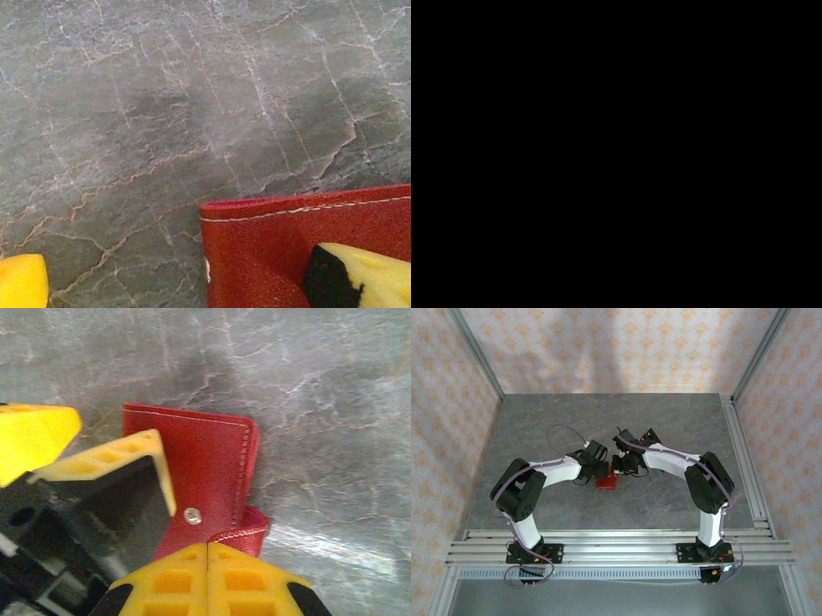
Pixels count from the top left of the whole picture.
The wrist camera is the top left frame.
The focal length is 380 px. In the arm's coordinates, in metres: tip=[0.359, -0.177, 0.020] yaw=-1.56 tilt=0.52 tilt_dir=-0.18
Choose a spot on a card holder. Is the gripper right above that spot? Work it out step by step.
Card holder: pixel (286, 237)
Where the gripper would land: (175, 252)
Offset right in the image ~ 0.026 m
Offset up in the image ~ 0.007 m
Image right, in the arm's axes = (cos(yaw), sin(yaw)) = (cos(-1.56), sin(-1.56)) = (0.011, -1.000)
Image up, in the arm's axes = (-sin(yaw), cos(yaw)) = (1.000, 0.011)
Move = offset right * image right + offset up * image up = 0.026 * (0.011, -1.000) + 0.007 * (1.000, 0.011) = (0.007, -0.026) m
Goal = tip + move = (0.359, -0.177) + (0.007, -0.026) = (0.366, -0.203) m
Distance to move = sqrt(0.007**2 + (-0.026)**2) = 0.027 m
Lined up (within 0.02 m)? 0.027 >= 0.02, so no
